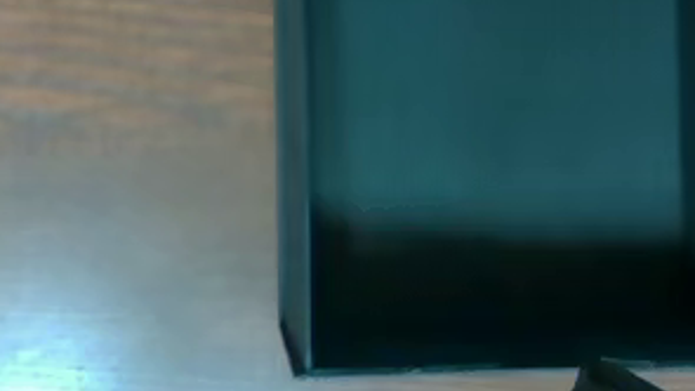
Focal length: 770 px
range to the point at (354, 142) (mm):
385
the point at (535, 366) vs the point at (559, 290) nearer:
point at (535, 366)
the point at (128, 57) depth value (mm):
363
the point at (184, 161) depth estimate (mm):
372
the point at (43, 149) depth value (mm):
360
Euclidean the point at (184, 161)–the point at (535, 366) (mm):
179
